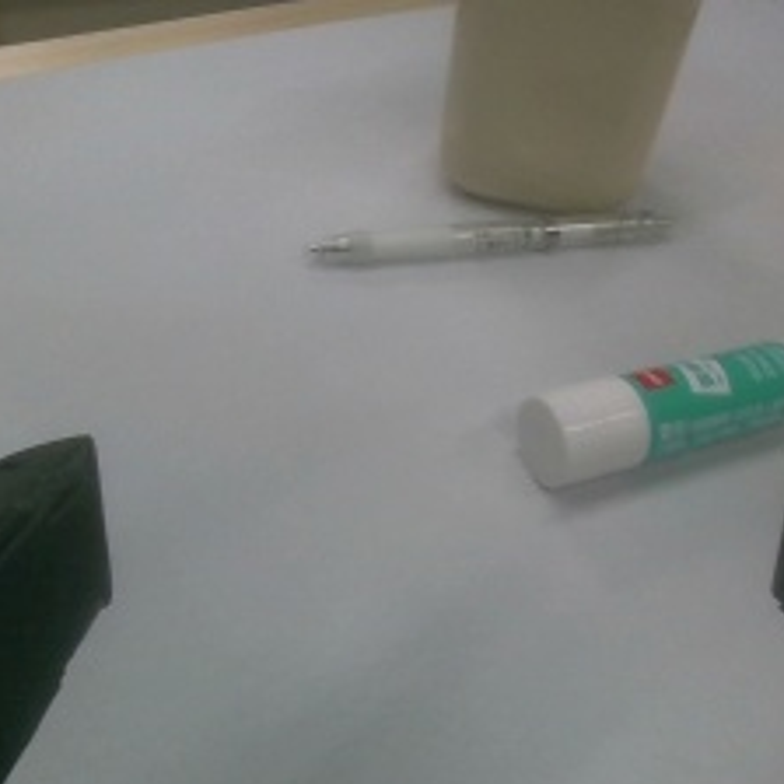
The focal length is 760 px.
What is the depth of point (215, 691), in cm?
16.4
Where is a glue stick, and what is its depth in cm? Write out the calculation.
Location: (610, 425)
Edges: (670, 364), (691, 449)
Apparent size = √((691 − 670)² + (449 − 364)²) = 88 px
Physical size ≈ 2.4 cm
Distance = focal length × physical size / apparent size = 760 × 2.4 / 88 = 20.7 cm
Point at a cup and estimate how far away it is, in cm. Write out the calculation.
Location: (565, 64)
Edges: (446, 106), (663, 106)
Apparent size = 663 − 446 = 217 px
Physical size ≈ 7.9 cm
Distance = focal length × physical size / apparent size = 760 × 7.9 / 217 = 27.7 cm
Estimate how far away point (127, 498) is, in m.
0.198
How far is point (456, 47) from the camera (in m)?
0.277
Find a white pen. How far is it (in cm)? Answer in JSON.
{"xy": [540, 236], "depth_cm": 28.7}
